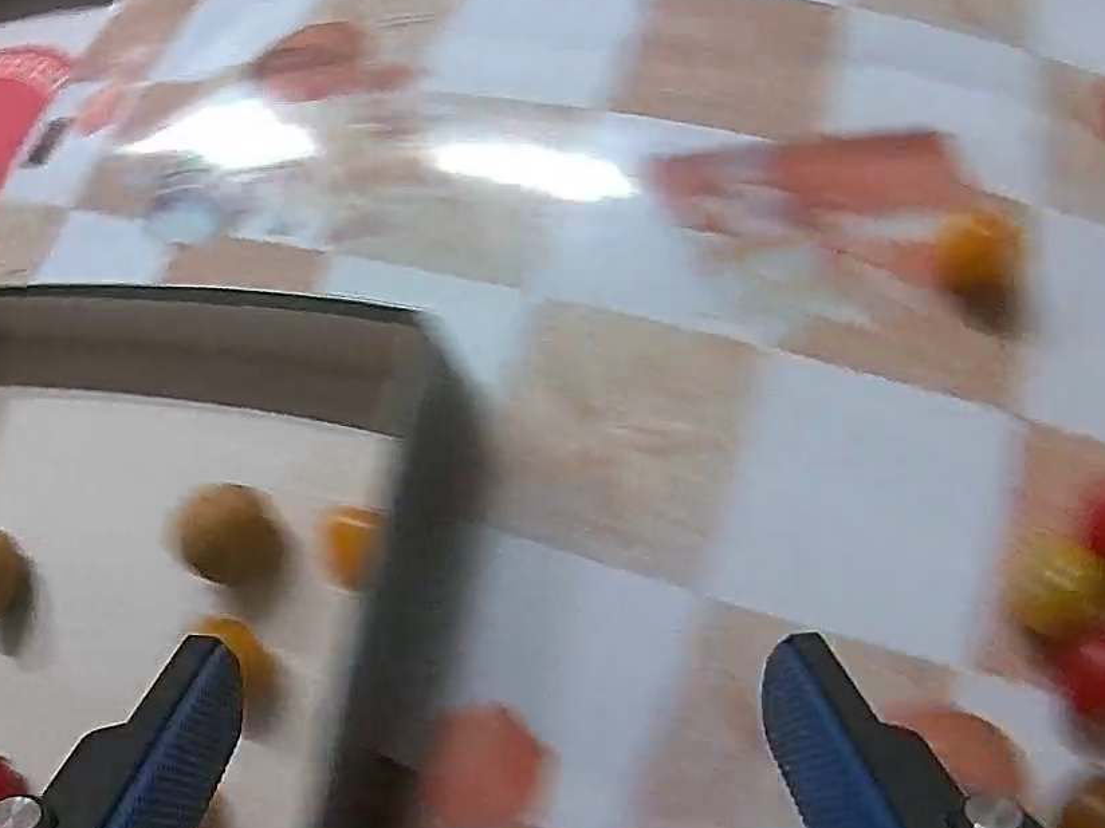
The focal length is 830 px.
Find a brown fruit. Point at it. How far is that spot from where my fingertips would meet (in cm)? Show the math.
Where the fingertips would meet: pixel (507, 661), depth ≈ 12.9 cm
Brown fruit: pixel (225, 525), depth ≈ 19.9 cm
Forward = object depth - fingertip depth = 19.9 - 12.9 = 7.0 cm
Right of the fingertips ≈ -7.0 cm
Down from the fingertips ≈ -1.3 cm
Distance = √(forward² + right² + down²) = √(7.0² + (-7.0)² + (-1.3)²) = 10.0 cm
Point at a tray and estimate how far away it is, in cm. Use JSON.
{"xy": [54, 417], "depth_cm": 25.5}
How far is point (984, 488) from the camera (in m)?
0.174
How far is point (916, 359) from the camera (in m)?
0.189
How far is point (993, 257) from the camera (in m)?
0.176
